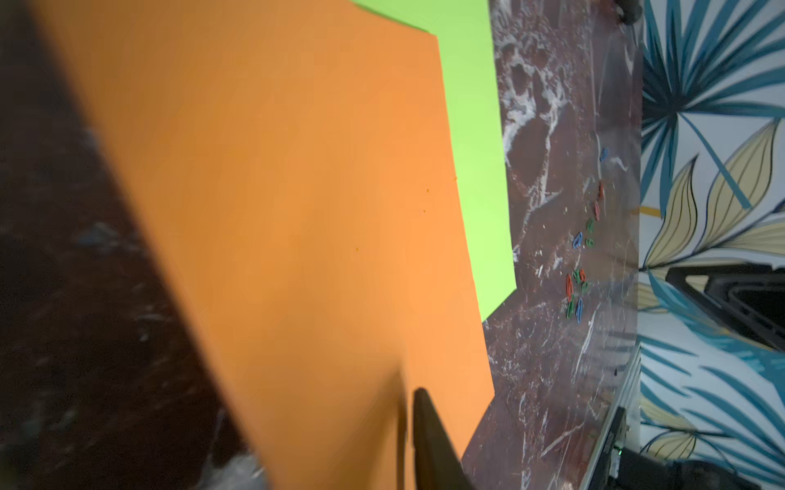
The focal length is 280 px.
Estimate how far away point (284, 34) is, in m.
0.08
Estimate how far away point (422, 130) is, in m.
0.13
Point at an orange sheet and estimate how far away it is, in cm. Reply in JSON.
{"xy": [268, 113], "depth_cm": 8.1}
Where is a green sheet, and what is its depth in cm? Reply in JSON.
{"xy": [456, 19], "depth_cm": 14.6}
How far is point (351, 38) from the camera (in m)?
0.10
